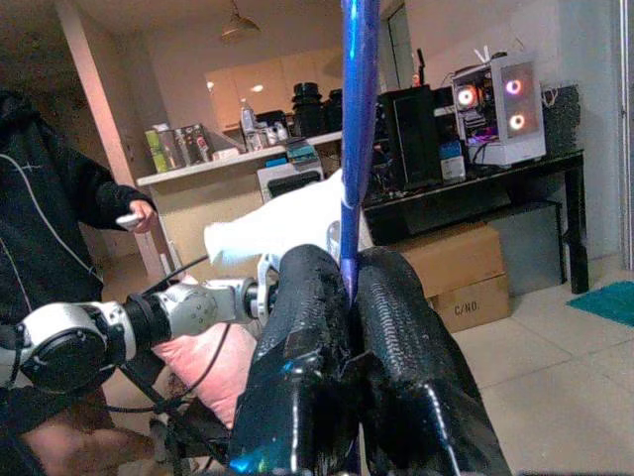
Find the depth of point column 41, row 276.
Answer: 0.916 metres or so.
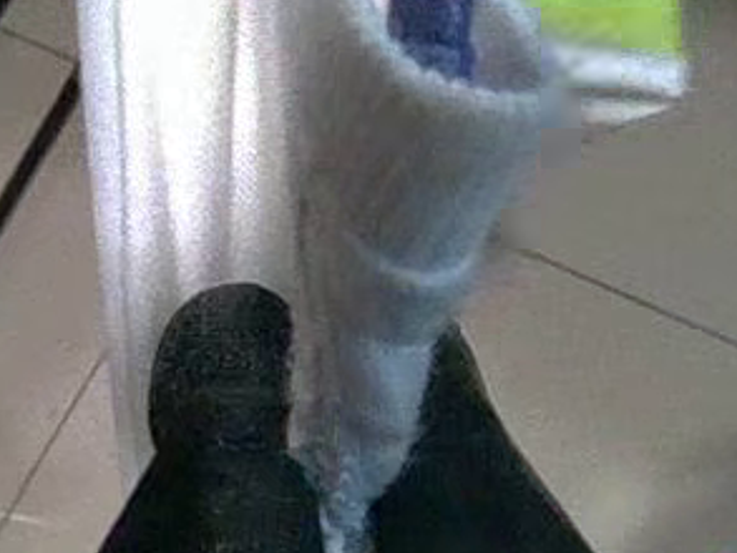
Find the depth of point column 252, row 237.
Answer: 0.098 metres or so.
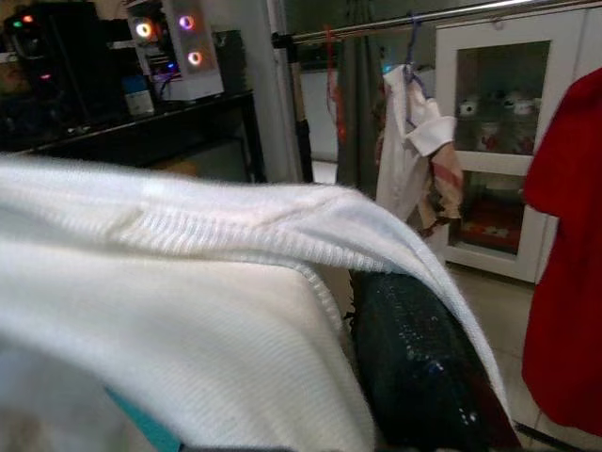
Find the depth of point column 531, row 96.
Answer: 1.041 metres or so.
